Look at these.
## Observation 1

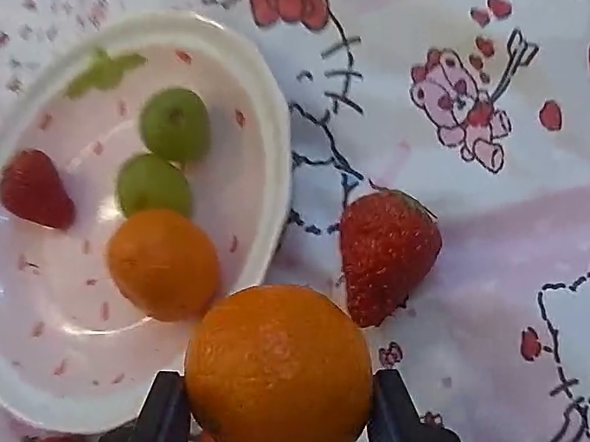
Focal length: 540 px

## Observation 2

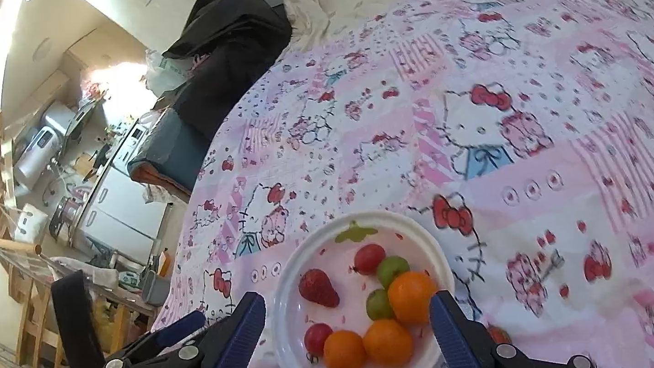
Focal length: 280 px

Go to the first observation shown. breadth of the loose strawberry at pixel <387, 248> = 3.0cm
